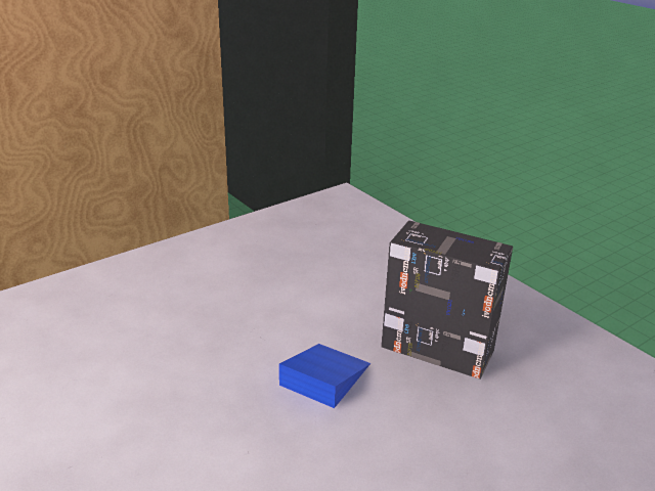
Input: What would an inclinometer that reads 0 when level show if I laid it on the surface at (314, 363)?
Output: 20°
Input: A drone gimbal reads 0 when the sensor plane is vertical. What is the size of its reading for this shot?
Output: 31°
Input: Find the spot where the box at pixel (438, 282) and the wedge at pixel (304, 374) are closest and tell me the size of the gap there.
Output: 1.9 cm
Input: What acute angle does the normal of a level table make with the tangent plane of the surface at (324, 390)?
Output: 0°
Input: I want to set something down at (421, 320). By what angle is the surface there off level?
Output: 90°
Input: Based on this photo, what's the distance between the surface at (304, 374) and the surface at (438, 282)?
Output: 10.6 cm
